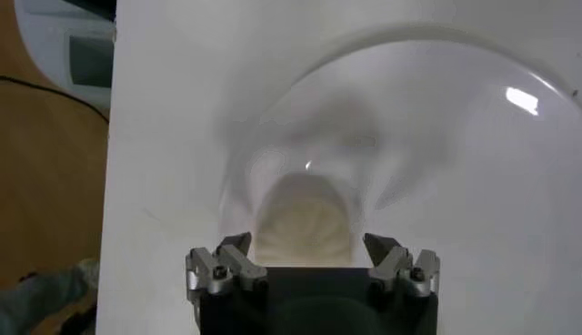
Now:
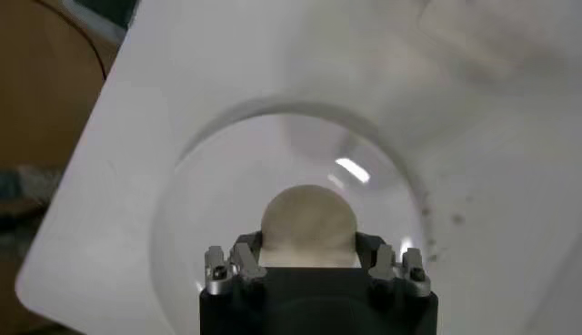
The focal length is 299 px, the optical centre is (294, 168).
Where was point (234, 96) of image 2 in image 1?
[269, 66]
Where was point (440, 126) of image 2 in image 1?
out of view
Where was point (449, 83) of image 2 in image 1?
out of view
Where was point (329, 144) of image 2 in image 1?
[421, 70]
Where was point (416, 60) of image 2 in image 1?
out of view
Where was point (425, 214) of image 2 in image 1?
out of view
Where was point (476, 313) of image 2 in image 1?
out of view
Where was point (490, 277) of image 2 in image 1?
out of view
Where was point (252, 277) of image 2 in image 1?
on the gripper
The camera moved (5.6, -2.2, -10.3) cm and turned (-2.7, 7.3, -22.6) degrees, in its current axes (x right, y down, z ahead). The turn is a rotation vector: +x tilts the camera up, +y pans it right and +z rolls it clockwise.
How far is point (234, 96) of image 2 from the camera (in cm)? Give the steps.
In image 1: (269, 66)
Lens distortion: small
Corrected for the turn = (269, 66) rotated by (2.7, -7.3, 22.6) degrees = (276, 40)
Disparity in y = 40 − 96 = -56 px
Pixels from centre = 40 − 168 = -128 px
Depth = (focal length × move down − pixels from centre × move ahead) / disparity = (299 × (-2.2) − (-128) × (-10.3)) / (-56) = (-657.8 − 1318.4) / (-56) = -1976.2 / (-56) = 35.3 cm
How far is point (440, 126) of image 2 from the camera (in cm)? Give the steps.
In image 1: out of view, so can't triangulate
Depth by eye ≈ 36.0 cm
